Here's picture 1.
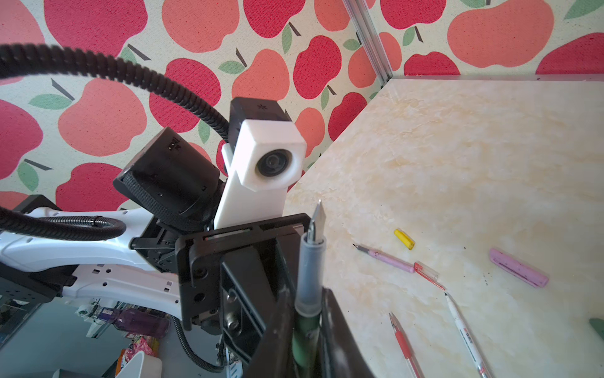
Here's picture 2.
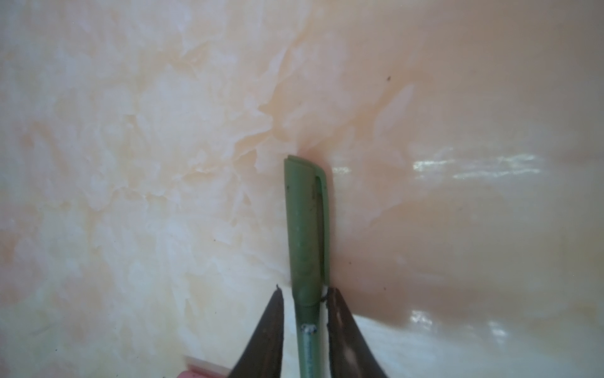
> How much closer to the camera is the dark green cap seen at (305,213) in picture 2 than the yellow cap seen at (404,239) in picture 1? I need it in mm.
296
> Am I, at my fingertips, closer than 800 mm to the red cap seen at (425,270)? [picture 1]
yep
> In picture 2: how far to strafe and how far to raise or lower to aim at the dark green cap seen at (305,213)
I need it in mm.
1 to the right; 39 up
